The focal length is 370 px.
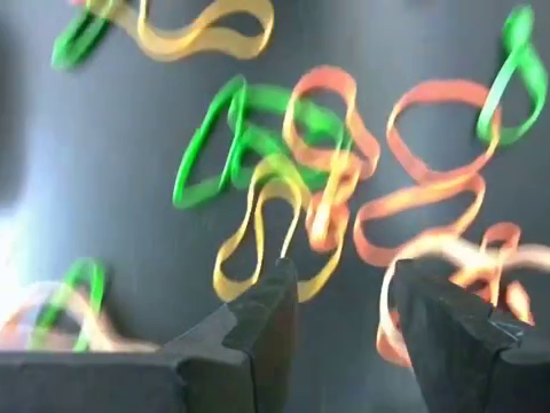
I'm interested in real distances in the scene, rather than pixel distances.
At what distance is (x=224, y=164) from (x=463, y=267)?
153mm

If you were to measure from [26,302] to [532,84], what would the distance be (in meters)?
0.340

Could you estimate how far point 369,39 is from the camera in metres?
0.219

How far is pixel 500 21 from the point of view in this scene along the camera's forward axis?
20.1 centimetres

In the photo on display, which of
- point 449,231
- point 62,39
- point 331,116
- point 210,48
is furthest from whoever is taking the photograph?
point 62,39

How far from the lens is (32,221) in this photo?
266 mm

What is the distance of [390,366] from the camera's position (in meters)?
0.202

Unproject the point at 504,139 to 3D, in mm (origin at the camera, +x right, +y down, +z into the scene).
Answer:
(128, -38, 195)

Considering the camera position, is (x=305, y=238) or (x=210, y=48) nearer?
(x=305, y=238)

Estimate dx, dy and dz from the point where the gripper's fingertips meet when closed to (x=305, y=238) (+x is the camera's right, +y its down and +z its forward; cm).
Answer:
(-0.3, -0.1, 11.2)

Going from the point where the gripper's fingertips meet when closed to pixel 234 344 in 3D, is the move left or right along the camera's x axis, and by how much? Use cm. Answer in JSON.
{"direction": "left", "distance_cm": 2.8}

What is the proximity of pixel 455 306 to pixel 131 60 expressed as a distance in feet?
0.842

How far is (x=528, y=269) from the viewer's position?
188 millimetres

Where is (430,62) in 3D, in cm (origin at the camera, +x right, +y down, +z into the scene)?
(9.1, -8.4, 20.9)

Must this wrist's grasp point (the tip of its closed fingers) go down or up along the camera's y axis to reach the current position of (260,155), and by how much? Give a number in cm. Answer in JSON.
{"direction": "up", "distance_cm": 5.1}

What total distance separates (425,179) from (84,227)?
0.219 meters

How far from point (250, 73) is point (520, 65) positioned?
0.158 m

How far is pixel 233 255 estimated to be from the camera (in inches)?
9.05

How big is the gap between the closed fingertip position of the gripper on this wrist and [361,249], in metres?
0.107

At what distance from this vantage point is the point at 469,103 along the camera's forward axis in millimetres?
202

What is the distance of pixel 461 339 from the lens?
0.064 meters

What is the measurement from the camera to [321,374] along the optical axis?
0.694 feet

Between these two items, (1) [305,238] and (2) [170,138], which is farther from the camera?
(2) [170,138]

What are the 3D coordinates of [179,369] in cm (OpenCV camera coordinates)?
(-0.9, 1.5, 3.6)

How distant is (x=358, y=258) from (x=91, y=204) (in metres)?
0.177

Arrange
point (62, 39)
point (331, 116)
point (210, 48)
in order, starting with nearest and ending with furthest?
point (331, 116) → point (210, 48) → point (62, 39)

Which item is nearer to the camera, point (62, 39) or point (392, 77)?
point (392, 77)
